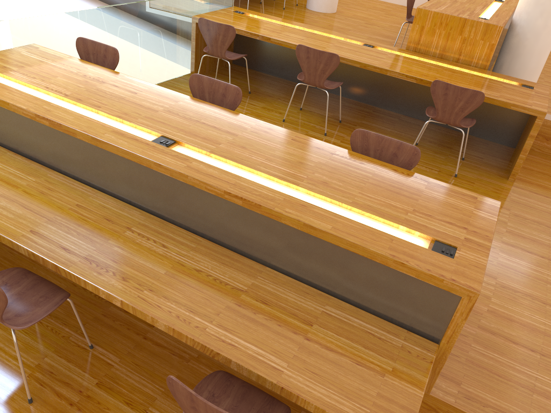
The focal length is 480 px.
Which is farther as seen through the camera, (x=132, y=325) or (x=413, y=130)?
(x=413, y=130)

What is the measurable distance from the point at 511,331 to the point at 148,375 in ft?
6.04

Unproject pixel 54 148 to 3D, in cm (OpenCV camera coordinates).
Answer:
(-118, -31, 255)

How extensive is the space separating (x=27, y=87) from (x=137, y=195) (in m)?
1.04

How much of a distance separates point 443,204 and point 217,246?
1.08 meters

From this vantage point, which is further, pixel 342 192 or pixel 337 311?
pixel 342 192

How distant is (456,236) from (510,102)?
2077mm

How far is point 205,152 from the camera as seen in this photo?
237 centimetres

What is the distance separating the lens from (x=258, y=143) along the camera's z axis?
2.50 metres

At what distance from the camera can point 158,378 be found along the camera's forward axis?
232cm

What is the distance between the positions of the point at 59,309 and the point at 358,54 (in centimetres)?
309

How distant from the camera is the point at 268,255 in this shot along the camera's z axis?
7.09ft

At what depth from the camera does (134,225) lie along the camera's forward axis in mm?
2304

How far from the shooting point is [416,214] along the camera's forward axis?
2.12m

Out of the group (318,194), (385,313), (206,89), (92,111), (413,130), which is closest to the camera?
(385,313)

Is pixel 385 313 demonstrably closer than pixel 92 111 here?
Yes

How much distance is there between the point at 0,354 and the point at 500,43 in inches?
212

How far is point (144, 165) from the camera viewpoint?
226cm

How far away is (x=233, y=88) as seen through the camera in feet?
9.55

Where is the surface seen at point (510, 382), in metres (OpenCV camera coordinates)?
(1.07, 0.80, 2.17)

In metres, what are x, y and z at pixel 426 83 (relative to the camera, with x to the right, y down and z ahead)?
(1.21, -0.98, 3.81)

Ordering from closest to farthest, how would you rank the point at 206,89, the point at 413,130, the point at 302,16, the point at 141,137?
the point at 141,137, the point at 206,89, the point at 413,130, the point at 302,16

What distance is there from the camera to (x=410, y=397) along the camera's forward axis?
1.69 meters
